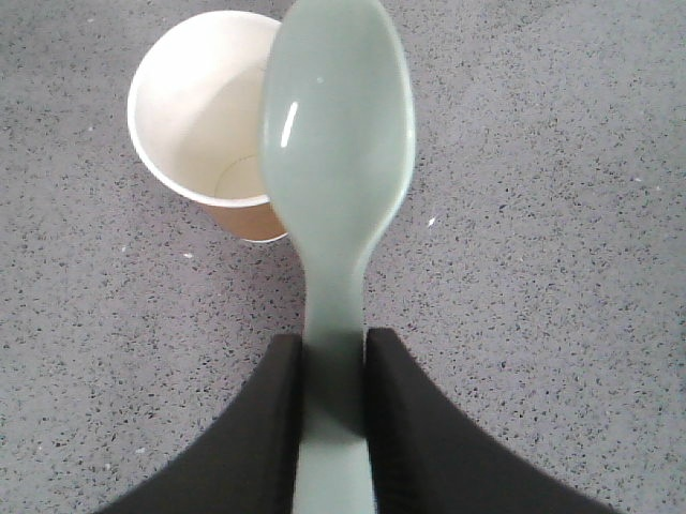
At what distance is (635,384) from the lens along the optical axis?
0.324 metres

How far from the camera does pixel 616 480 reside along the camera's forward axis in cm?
31.0

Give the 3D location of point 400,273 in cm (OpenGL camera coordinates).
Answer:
(4.5, -2.5, -33.8)

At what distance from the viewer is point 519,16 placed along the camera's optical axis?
390mm

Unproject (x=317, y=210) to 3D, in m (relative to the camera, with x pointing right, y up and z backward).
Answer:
(-0.003, 0.006, -0.134)

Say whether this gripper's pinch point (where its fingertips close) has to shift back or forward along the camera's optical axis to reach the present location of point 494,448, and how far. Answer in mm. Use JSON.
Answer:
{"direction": "back", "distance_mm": 48}

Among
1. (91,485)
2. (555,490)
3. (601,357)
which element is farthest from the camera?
(601,357)

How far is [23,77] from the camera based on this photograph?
0.364 metres

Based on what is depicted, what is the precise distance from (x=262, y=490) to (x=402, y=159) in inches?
3.82

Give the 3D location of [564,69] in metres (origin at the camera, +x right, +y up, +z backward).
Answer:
(0.167, 0.119, -0.379)

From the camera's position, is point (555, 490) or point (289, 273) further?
point (289, 273)

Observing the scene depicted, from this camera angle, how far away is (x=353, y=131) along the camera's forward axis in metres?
0.153

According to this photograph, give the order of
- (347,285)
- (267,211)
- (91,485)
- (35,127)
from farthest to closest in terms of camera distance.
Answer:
(35,127) → (91,485) → (267,211) → (347,285)

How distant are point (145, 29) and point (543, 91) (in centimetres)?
28.7

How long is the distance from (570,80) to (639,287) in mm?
151

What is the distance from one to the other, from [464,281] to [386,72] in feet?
0.699

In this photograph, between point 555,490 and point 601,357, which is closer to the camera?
point 555,490

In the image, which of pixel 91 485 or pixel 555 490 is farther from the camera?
pixel 91 485

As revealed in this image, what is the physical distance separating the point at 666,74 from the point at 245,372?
0.358m

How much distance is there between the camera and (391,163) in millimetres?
143

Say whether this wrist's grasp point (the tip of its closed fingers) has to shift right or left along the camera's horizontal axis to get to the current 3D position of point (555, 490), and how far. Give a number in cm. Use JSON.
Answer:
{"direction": "right", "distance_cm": 2.6}

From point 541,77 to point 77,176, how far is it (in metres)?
0.326

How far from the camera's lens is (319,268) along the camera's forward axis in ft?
0.406

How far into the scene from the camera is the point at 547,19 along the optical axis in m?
0.389

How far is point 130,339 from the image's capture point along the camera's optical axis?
32.1cm

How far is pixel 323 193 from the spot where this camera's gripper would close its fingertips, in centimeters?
4.5

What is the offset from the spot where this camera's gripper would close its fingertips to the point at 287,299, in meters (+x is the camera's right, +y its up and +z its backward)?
(-0.027, -0.011, -0.211)
